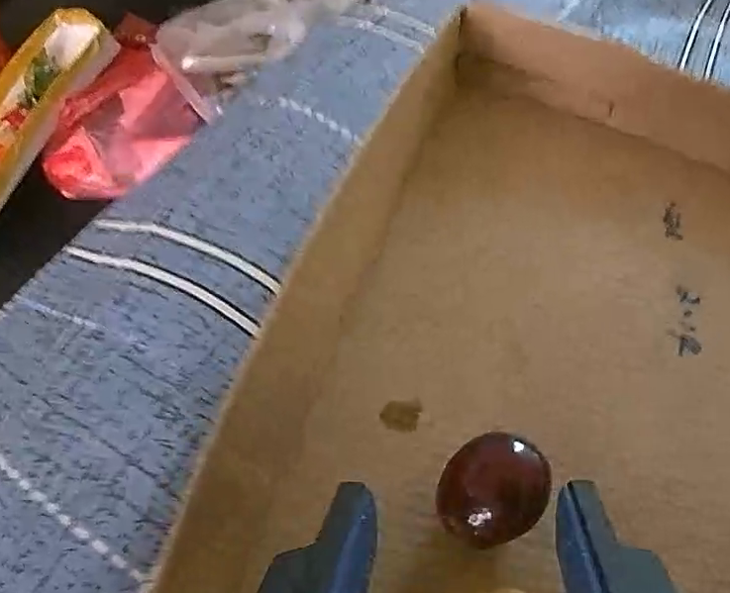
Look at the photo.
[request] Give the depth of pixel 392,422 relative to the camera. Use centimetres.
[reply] 16.0 cm
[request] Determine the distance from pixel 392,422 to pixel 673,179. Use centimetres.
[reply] 15.4 cm
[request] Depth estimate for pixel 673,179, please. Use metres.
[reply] 0.220 m
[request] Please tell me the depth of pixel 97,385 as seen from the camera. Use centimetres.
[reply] 15.4 cm
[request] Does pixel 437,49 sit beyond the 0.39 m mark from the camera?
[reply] Nope
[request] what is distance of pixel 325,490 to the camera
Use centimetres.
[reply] 14.9 cm
